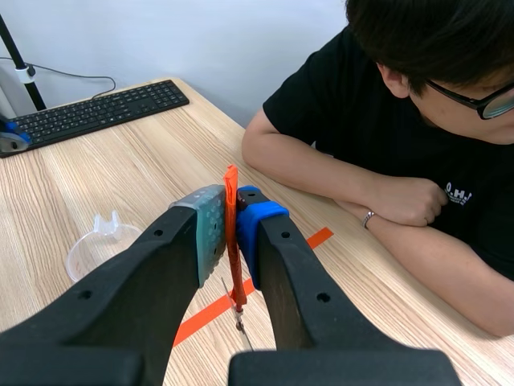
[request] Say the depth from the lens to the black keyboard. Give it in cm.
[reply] about 67.2 cm
